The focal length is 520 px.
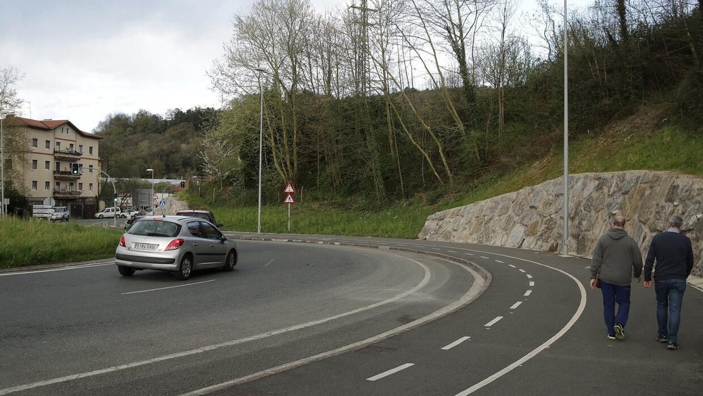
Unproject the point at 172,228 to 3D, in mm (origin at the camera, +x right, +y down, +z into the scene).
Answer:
(-4471, 761, 12984)

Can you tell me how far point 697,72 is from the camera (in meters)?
20.9

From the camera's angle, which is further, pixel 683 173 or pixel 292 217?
pixel 292 217

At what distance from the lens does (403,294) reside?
436 inches

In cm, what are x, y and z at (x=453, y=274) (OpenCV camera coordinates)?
(289, 217, 1478)

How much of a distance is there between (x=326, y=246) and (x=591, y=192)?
12.5 metres

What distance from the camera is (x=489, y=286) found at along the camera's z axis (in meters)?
12.1

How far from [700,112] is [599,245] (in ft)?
55.3

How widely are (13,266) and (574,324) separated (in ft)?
45.0

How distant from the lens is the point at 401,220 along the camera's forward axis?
35.0m

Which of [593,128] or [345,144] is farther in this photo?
[345,144]

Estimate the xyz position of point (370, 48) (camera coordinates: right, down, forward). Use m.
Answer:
(1.35, -10.62, 36.94)

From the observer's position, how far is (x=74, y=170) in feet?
125

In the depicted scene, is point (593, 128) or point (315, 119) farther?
point (315, 119)

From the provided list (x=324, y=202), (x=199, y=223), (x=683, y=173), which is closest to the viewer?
(x=199, y=223)

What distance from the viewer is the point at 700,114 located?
2031 centimetres

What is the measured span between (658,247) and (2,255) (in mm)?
15045

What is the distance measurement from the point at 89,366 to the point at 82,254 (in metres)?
12.4

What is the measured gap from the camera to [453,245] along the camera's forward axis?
86.6ft

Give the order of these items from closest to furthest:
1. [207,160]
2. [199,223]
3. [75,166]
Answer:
[199,223]
[75,166]
[207,160]

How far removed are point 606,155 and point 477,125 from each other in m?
13.8

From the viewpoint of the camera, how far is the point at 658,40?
88.0ft

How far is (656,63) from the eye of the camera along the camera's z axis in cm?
2697
